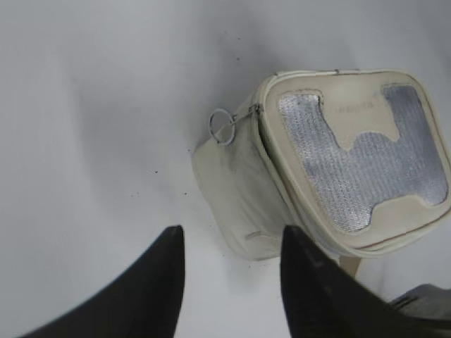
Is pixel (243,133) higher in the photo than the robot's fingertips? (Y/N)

Y

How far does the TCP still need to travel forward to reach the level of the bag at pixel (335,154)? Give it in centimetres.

around 14.8 cm

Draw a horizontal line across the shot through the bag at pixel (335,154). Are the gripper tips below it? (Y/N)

Y

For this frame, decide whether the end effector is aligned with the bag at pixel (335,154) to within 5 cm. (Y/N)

N

